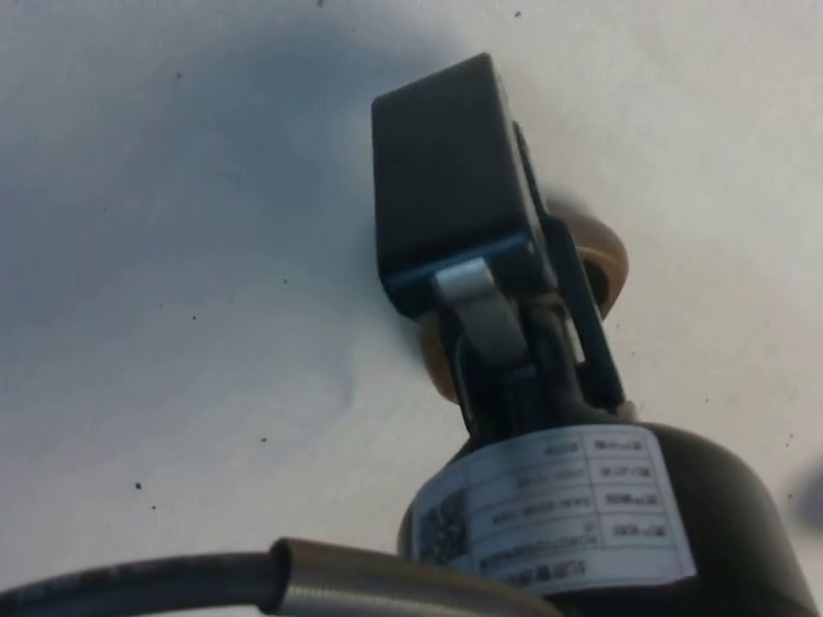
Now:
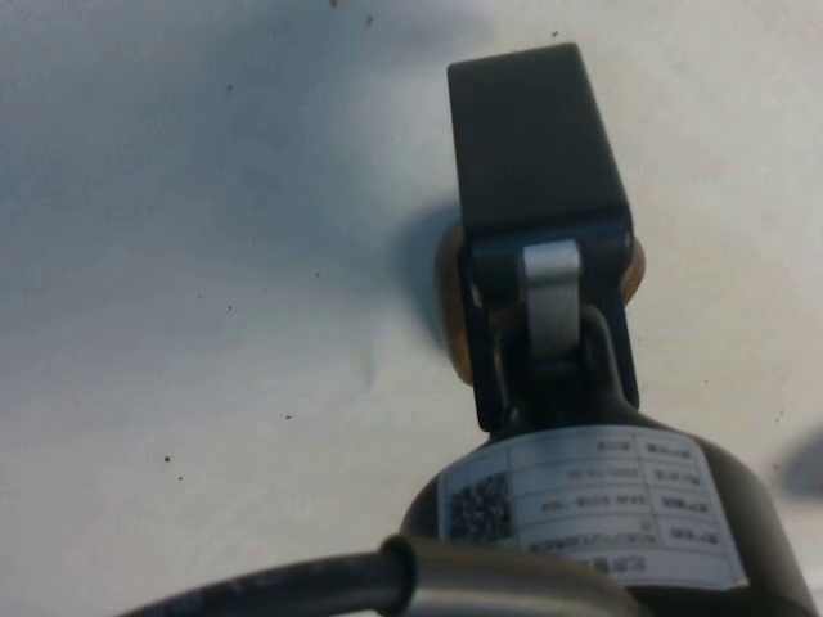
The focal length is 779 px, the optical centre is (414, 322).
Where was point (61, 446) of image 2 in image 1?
[30, 469]
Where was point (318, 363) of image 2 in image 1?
[293, 378]
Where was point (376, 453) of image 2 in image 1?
[361, 478]
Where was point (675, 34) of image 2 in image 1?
[644, 16]
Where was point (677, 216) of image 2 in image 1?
[661, 217]
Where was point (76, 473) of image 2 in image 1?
[48, 499]
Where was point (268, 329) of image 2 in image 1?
[238, 341]
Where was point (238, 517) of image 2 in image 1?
[220, 549]
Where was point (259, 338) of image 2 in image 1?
[229, 351]
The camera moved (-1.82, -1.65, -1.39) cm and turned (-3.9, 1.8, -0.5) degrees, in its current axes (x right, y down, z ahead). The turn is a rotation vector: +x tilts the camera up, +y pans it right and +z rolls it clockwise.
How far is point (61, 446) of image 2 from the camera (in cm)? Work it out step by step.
Same point in image 1: (30, 469)
Lens distortion: small
With the camera's turn undone = (30, 469) rotated by (3.9, -1.8, 0.5) degrees = (2, 413)
Parallax in x = 2 − 61 = -59 px
Pixels from centre = 2 − 414 = -412 px
Depth = (focal length × move right − pixels from centre × move ahead) / parallax = (779 × (-1.82) − (-412) × (-1.39)) / (-59) = (-1417.78 − 572.68) / (-59) = -1990.46 / (-59) = 33.7 cm
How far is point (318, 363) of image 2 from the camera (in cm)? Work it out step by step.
Same point in image 1: (293, 378)
Lens distortion: small
With the camera's turn undone = (293, 378) rotated by (3.9, -1.8, 0.5) degrees = (268, 324)
Parallax in x = 268 − 318 = -50 px
Pixels from centre = 268 − 414 = -146 px
Depth = (focal length × move right − pixels from centre × move ahead) / parallax = (779 × (-1.82) − (-146) × (-1.39)) / (-50) = (-1417.78 − 202.94) / (-50) = -1620.72 / (-50) = 32.4 cm
